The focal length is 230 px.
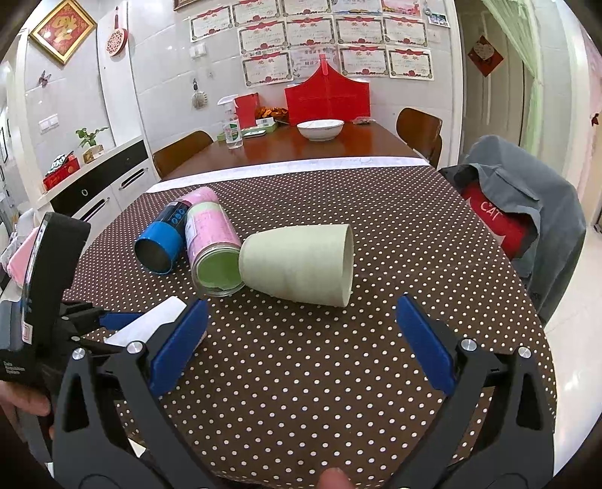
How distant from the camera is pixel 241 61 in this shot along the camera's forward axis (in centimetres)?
104.4

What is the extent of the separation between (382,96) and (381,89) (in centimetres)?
4.0

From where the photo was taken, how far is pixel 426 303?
213mm

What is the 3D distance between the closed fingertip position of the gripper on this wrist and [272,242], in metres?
0.097

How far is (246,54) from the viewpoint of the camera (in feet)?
3.341

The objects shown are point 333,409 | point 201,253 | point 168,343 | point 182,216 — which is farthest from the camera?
point 182,216

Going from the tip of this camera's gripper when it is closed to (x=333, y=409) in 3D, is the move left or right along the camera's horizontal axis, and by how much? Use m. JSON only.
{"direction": "right", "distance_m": 0.024}

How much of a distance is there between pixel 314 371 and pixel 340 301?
0.067m

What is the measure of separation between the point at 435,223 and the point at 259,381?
317mm

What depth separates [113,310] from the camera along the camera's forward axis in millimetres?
240

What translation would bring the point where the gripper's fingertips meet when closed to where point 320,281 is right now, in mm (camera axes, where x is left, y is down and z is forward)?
(-14, 5, 62)

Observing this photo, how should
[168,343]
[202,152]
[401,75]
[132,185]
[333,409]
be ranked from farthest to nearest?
[132,185] → [401,75] → [202,152] → [333,409] → [168,343]

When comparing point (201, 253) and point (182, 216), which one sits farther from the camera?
point (182, 216)

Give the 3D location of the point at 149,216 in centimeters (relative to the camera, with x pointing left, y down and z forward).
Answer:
(36.4, -3.7, 46.4)

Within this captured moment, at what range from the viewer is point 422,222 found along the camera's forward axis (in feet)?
1.057

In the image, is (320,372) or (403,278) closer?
(320,372)

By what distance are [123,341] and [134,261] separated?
277 millimetres

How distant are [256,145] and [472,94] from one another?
2.247m

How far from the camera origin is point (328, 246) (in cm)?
19.2

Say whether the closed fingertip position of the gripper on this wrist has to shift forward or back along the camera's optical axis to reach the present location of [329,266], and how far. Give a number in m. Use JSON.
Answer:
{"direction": "forward", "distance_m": 0.058}

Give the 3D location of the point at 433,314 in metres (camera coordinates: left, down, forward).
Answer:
(-0.135, 0.084, 0.200)

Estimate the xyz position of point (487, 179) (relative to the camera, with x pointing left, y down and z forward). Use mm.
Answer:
(-520, -149, 488)

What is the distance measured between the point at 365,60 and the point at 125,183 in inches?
64.91

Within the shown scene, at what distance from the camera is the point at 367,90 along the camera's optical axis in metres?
0.953

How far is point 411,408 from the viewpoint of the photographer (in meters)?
0.131

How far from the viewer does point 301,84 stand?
96.4 centimetres

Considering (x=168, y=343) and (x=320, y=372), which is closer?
(x=168, y=343)
